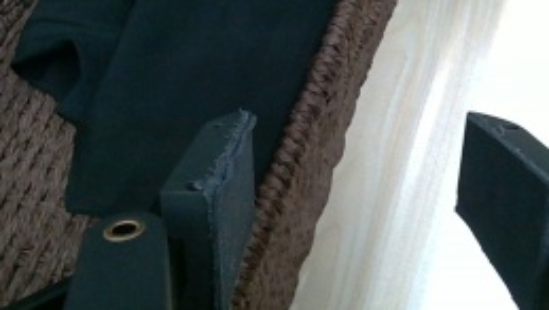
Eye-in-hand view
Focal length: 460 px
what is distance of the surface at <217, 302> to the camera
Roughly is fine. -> About 8 cm
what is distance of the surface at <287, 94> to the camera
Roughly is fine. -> About 24 cm
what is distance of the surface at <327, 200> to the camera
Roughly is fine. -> About 26 cm
